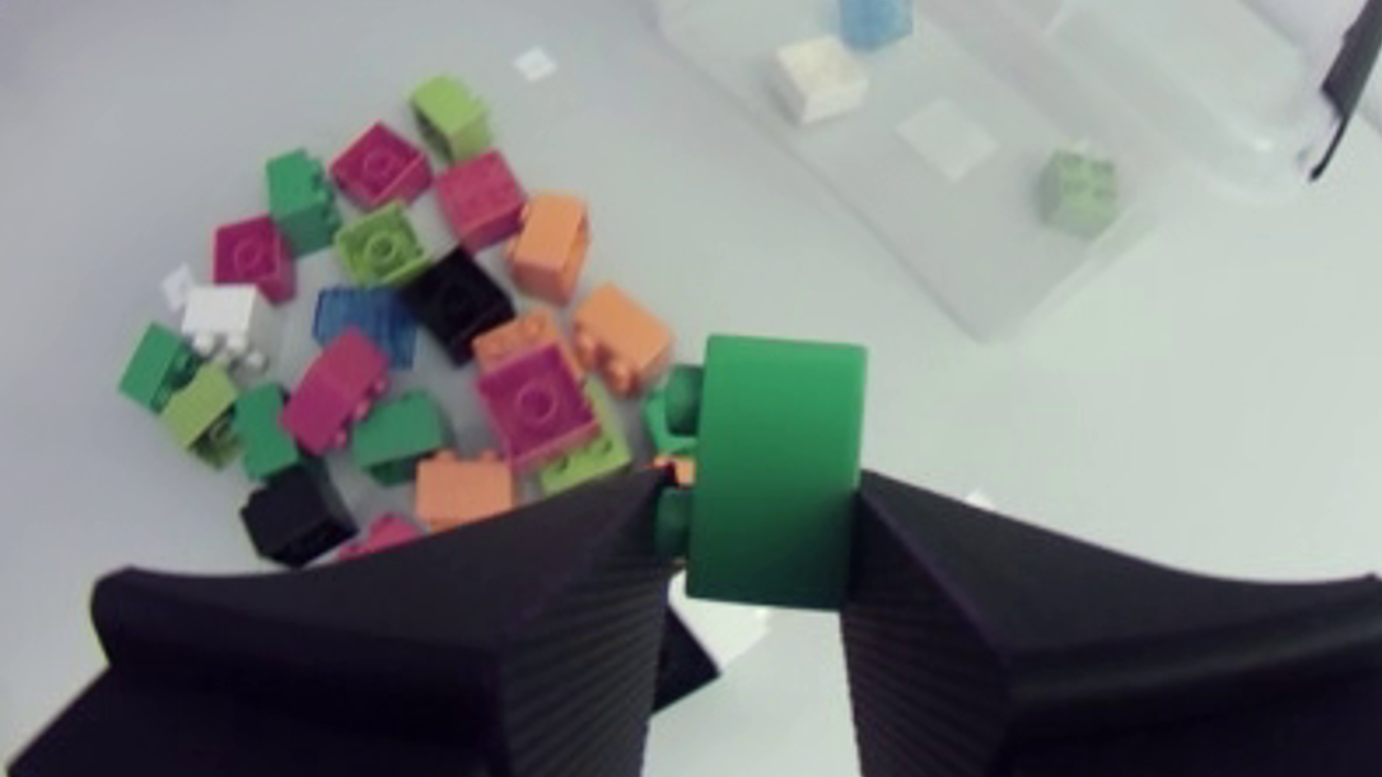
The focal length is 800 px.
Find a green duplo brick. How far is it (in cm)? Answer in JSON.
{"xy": [767, 512], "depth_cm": 9.0}
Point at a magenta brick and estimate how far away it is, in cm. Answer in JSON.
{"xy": [540, 418], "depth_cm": 25.1}
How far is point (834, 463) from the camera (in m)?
0.091
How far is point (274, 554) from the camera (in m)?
0.215
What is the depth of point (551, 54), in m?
0.368
